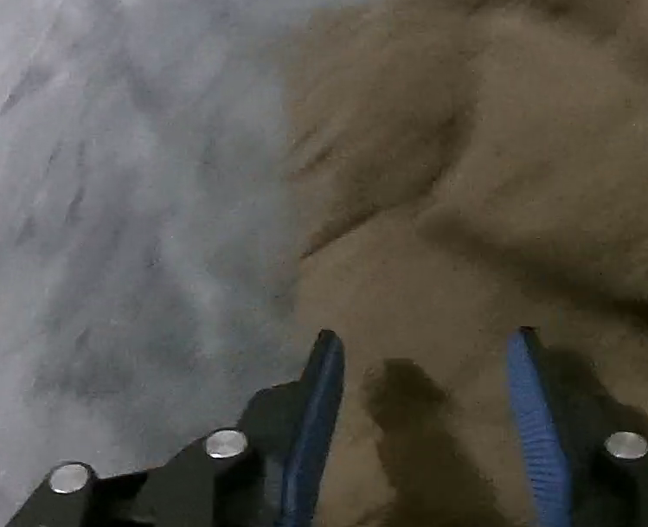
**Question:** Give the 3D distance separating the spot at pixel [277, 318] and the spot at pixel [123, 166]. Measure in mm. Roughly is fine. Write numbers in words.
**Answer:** One hundred thirteen millimetres

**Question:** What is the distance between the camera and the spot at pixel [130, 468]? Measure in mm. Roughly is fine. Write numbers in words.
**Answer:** Two hundred two millimetres

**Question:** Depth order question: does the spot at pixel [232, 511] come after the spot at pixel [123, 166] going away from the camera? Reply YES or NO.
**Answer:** NO

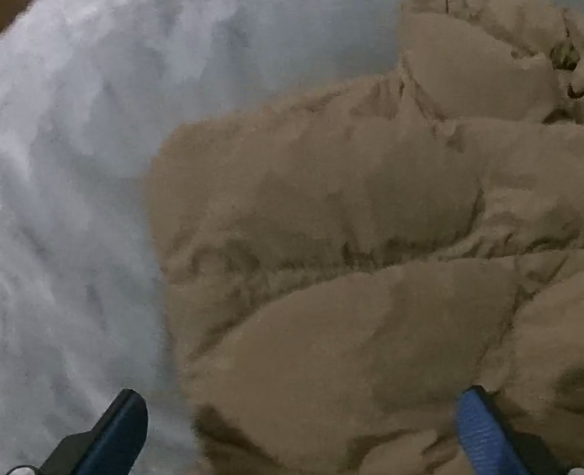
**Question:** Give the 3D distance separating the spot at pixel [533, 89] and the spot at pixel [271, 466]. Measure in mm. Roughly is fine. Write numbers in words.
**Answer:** Two hundred twelve millimetres

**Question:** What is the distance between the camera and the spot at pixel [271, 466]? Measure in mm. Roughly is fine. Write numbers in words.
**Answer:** One hundred twenty-two millimetres

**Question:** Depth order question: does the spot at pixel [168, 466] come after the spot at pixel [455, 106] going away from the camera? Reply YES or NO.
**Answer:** NO

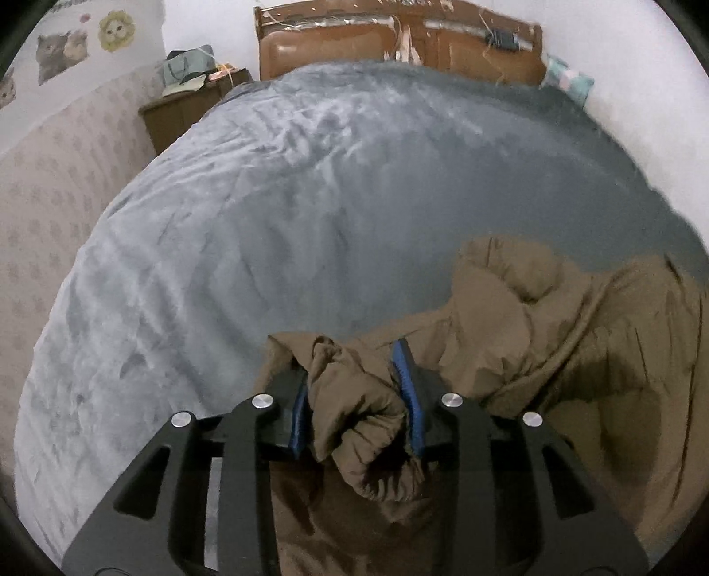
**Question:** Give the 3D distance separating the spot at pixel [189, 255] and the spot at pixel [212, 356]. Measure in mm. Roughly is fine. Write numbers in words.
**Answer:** One hundred fifty-seven millimetres

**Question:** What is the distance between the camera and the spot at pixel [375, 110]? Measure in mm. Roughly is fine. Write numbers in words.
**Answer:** Six hundred ninety-six millimetres

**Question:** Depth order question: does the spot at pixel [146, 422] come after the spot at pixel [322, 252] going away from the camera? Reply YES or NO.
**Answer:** NO

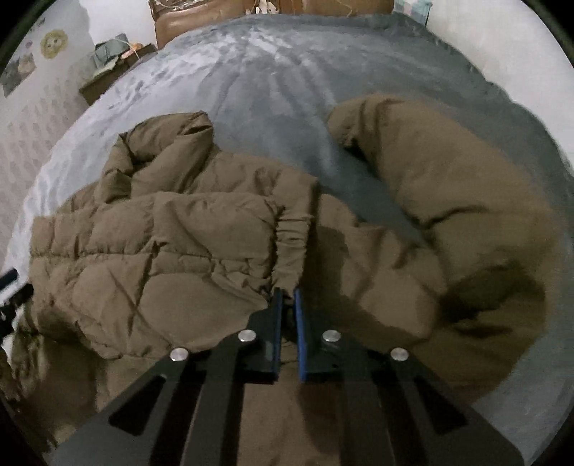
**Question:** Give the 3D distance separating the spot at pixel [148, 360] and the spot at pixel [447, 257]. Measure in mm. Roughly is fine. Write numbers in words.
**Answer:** Two hundred eighteen millimetres

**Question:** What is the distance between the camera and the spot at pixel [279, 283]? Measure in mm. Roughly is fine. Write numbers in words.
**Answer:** One hundred twenty-seven millimetres

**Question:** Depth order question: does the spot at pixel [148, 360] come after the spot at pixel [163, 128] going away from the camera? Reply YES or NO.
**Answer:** NO

